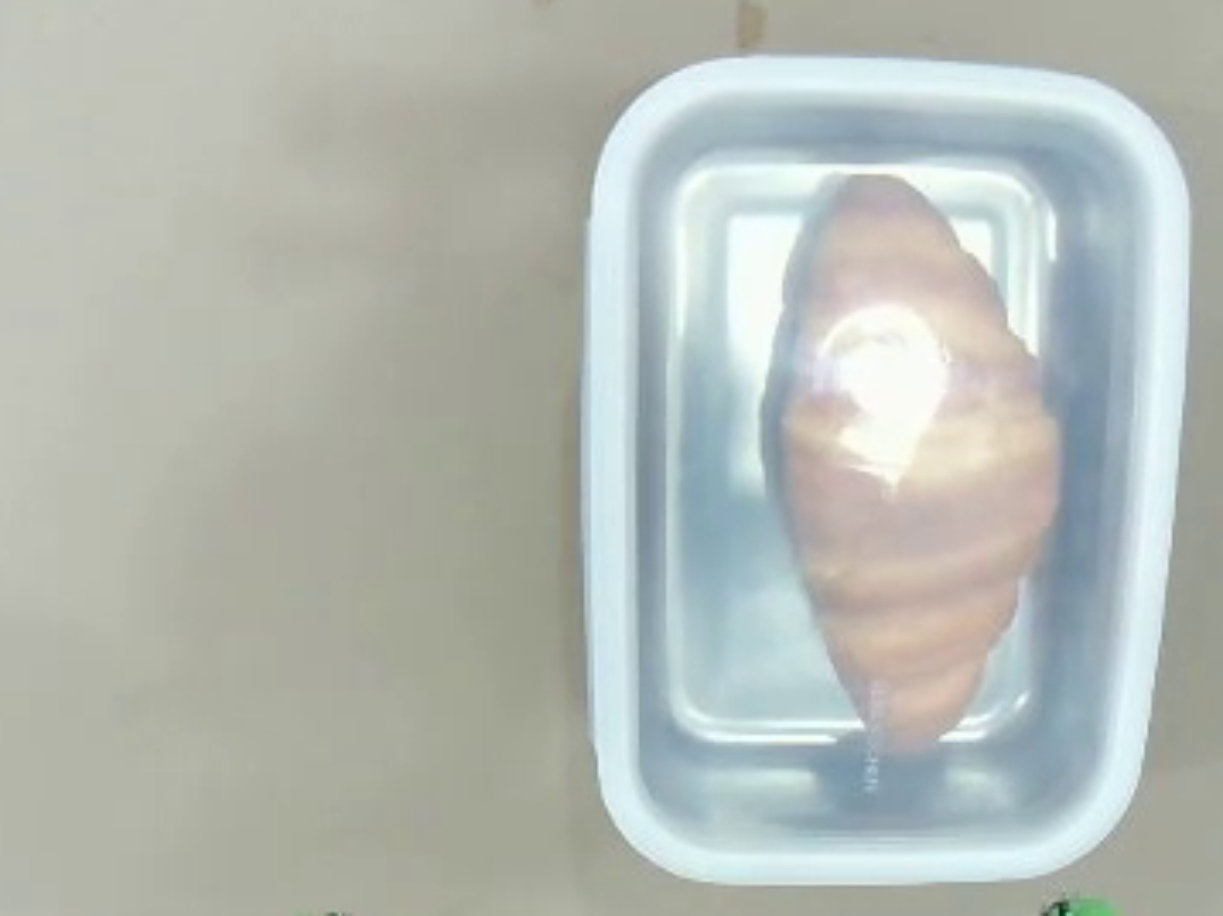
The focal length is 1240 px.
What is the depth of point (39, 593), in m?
0.343
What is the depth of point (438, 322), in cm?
31.9
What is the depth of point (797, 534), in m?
0.304
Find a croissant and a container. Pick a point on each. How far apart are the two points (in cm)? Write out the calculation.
Croissant: at (913, 442), depth ≈ 28.0 cm
Container: at (746, 770), depth ≈ 35.1 cm
Offset across the image ≈ 9.1 cm
Depth offset = 35.1 − 28.0 = 7.1 cm
Total distance = √(offset across the image² + depth offset²) = √(9.1² + 7.1²) = 11.5 cm
